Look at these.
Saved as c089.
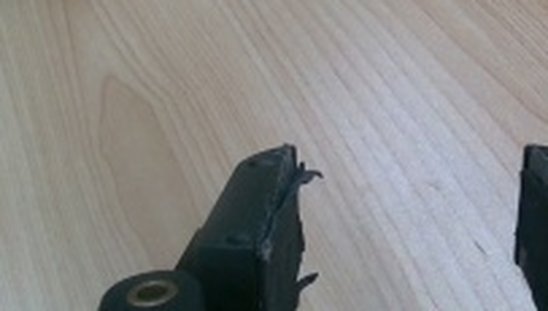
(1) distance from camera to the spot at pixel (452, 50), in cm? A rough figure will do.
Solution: 21
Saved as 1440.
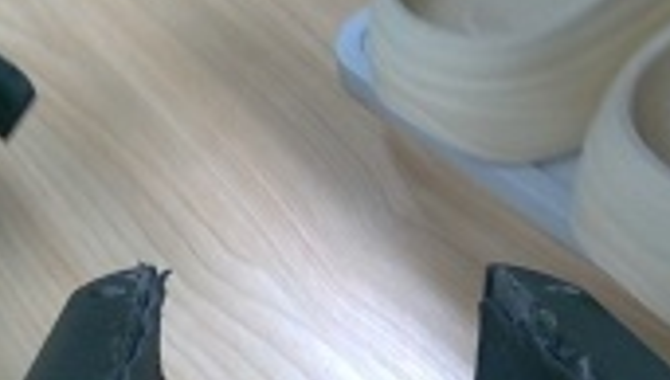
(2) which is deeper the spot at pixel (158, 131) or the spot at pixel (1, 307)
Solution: spot at pixel (158, 131)
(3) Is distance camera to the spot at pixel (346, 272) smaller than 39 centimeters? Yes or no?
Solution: yes
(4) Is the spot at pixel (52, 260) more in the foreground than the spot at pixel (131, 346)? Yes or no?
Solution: no
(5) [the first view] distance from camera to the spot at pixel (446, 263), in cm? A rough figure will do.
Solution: 17
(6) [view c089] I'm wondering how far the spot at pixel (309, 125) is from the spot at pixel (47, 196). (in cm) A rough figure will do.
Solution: 9
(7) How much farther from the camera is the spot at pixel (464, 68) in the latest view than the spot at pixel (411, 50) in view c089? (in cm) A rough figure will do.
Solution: 4
